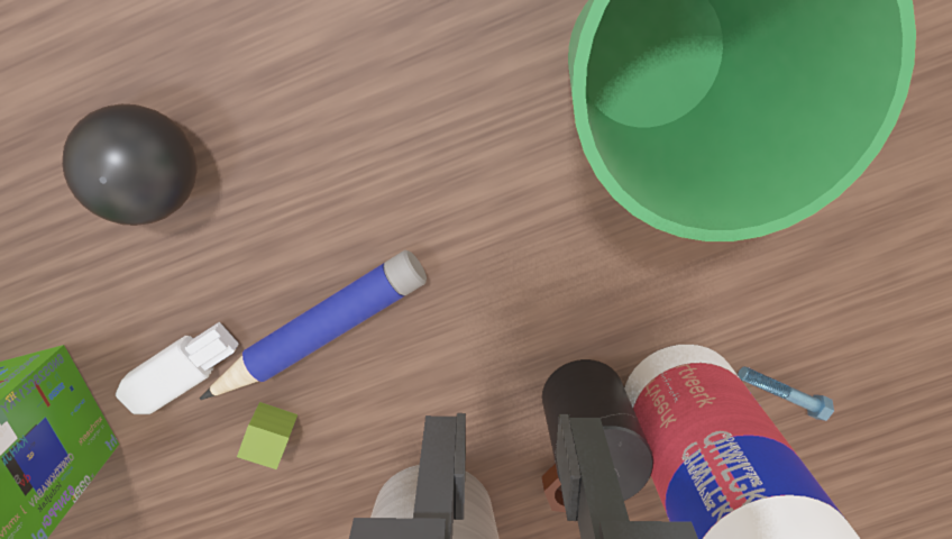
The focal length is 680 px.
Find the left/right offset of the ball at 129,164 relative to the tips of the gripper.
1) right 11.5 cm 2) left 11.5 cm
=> 2)
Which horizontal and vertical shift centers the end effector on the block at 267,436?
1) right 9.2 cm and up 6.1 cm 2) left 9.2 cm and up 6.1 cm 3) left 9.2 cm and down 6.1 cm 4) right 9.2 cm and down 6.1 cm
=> 3)
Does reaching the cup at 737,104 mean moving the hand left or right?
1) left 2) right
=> 2)
